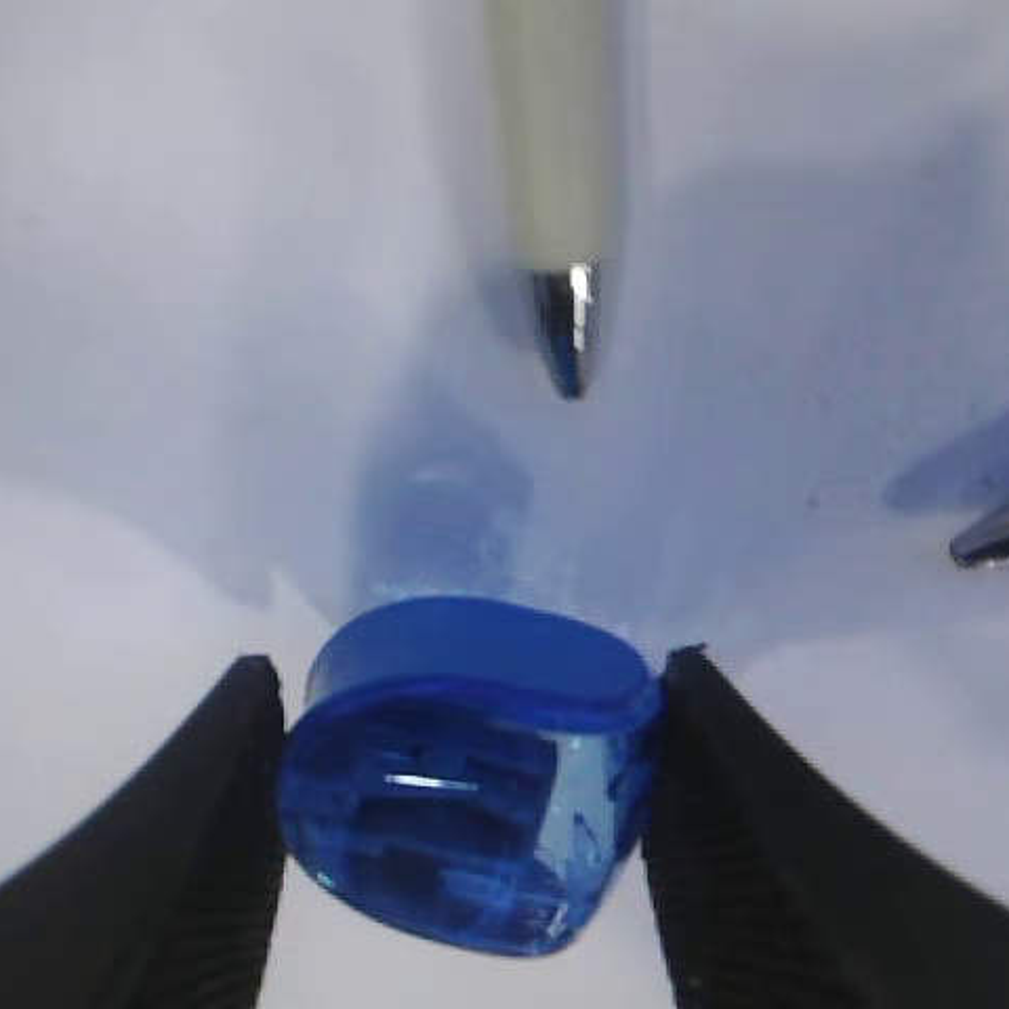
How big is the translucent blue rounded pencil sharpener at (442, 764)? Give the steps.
Real span ≈ 3.8 cm
Edges: (296, 728), (646, 815)
Span in pixels = √((646 − 296)² + (815 − 728)²) = 361 px
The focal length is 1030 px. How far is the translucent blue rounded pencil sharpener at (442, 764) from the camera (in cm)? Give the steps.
Distance from the camera = focal length × real span ÷ span in pixels = 1030 × 3.8 ÷ 361 = 10.8 cm
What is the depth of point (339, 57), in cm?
10.9
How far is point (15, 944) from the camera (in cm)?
6.6
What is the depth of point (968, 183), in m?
0.112
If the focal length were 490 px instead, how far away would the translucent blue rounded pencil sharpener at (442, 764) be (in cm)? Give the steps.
Distance from the camera = focal length × real span ÷ span in pixels = 490 × 3.8 ÷ 361 = 5.2 cm
